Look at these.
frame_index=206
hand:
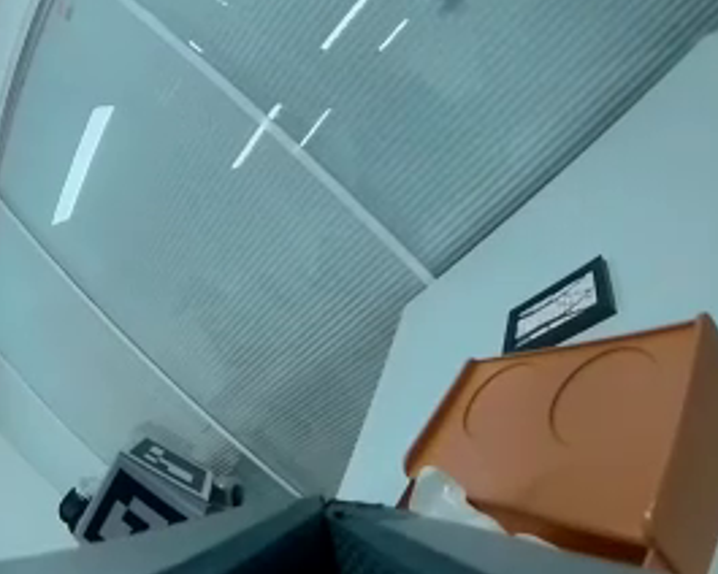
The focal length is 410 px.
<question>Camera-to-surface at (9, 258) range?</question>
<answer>about 5.2 feet</answer>
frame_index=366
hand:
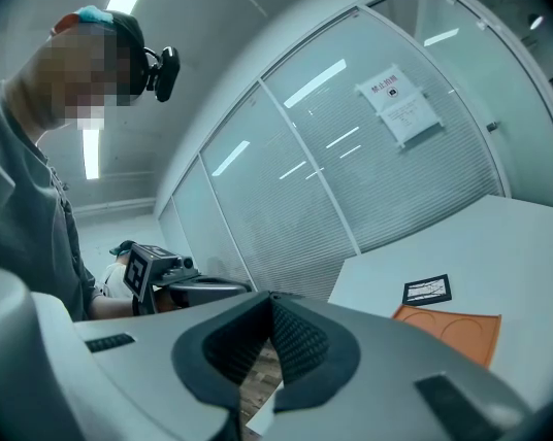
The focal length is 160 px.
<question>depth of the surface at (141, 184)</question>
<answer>about 9.5 feet</answer>
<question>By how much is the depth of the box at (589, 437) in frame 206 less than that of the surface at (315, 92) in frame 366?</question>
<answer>2.2 feet</answer>
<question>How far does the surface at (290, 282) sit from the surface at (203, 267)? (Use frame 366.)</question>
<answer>about 4.7 feet</answer>
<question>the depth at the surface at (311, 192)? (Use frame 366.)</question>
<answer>about 3.6 feet</answer>
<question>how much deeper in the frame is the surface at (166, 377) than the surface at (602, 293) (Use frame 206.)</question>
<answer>about 3.7 feet</answer>
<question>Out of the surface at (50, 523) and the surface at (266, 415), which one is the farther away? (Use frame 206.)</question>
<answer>the surface at (50, 523)</answer>
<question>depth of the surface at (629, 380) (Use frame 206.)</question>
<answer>about 0.8 feet</answer>
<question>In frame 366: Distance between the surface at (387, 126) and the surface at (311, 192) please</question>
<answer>about 2.2 feet</answer>
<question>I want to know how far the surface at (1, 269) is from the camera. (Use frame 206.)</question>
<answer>about 5.4 feet</answer>
